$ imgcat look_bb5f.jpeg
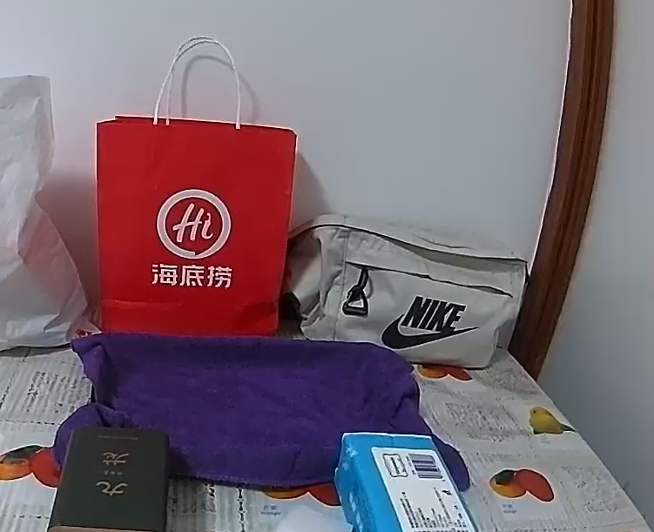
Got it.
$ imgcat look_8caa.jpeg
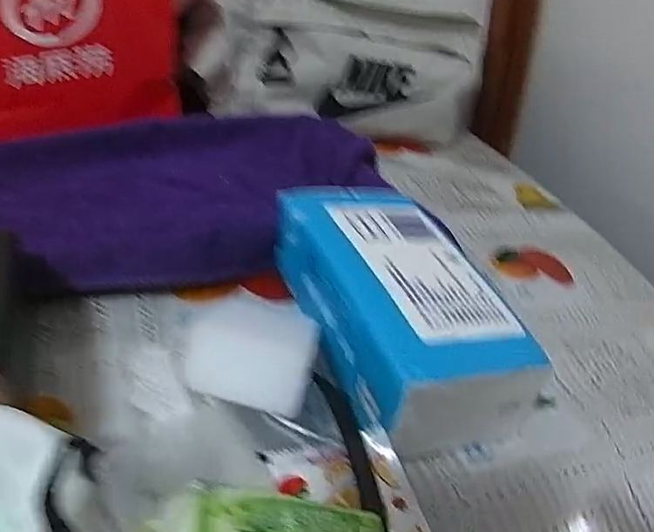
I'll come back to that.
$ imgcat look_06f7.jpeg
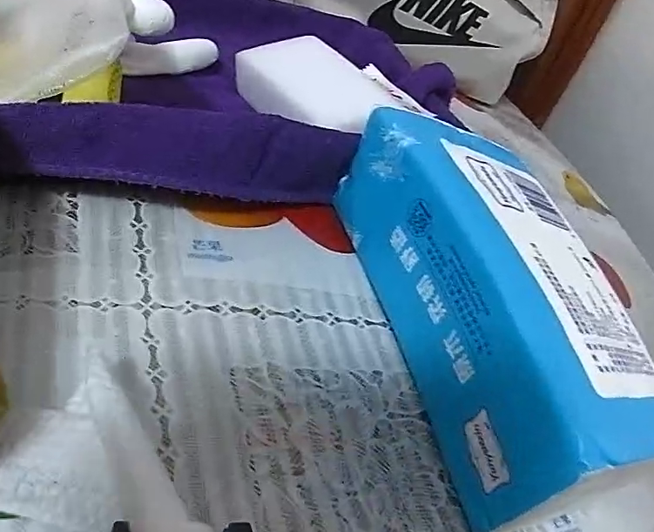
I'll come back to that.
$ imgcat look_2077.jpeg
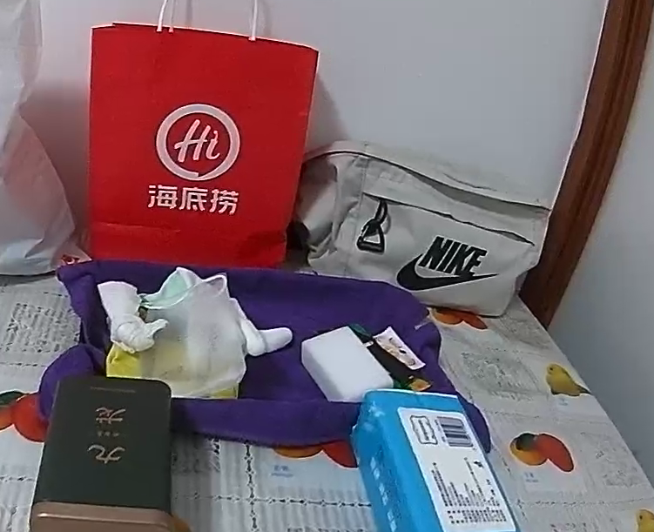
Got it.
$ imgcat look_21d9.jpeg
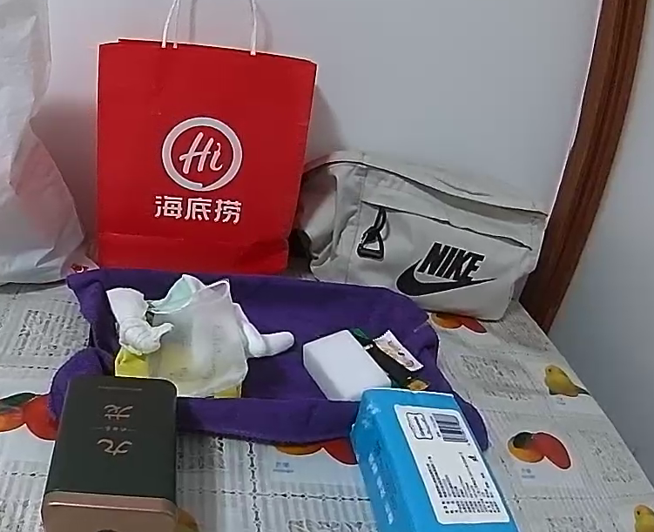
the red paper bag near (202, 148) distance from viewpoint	56.4 cm
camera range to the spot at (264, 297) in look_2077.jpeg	57.5 cm
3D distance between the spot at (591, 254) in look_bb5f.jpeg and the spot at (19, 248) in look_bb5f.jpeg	85.0 cm
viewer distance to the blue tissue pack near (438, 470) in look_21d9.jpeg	35.8 cm
